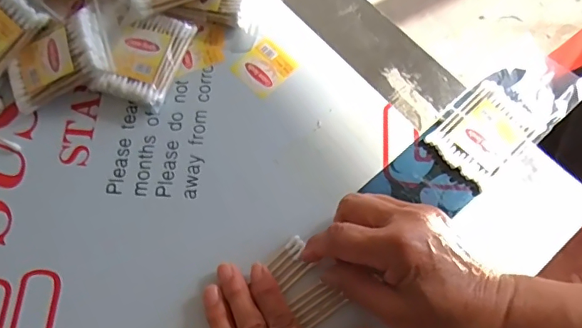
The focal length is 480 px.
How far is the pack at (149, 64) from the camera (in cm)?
37.9
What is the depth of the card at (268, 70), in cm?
38.7
